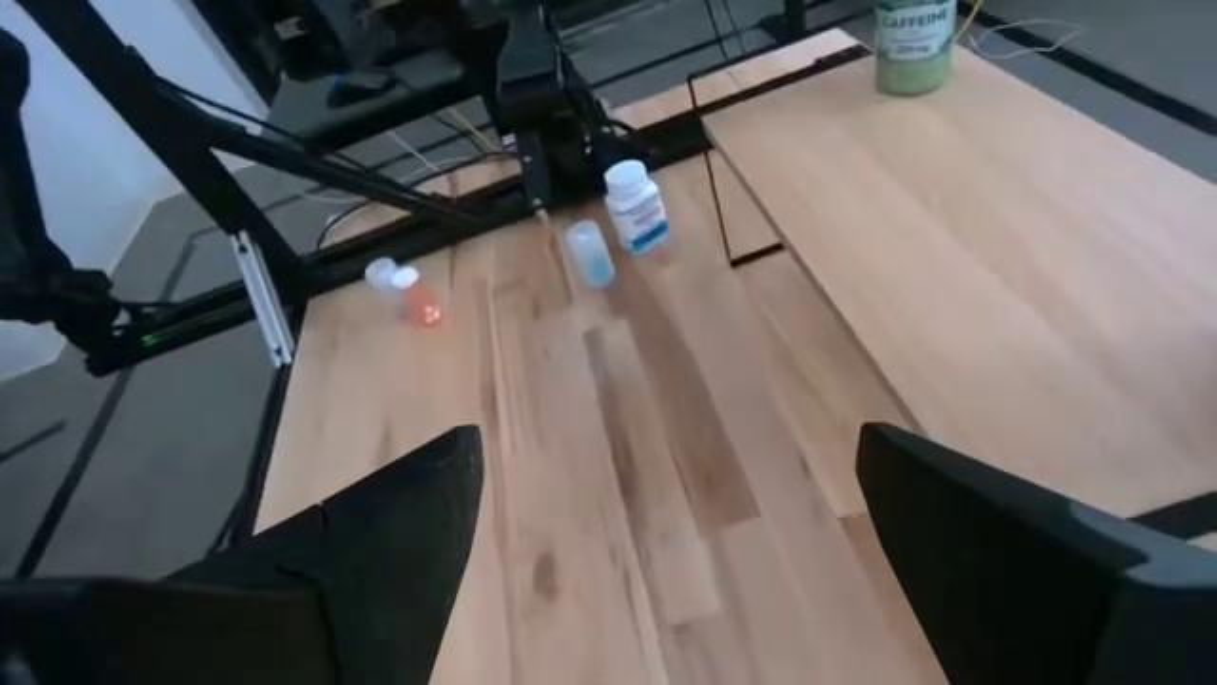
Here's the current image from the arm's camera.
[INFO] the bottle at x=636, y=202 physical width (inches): 2
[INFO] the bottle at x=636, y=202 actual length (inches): 3
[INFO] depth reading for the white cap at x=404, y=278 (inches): 24
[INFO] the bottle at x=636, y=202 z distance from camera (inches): 23
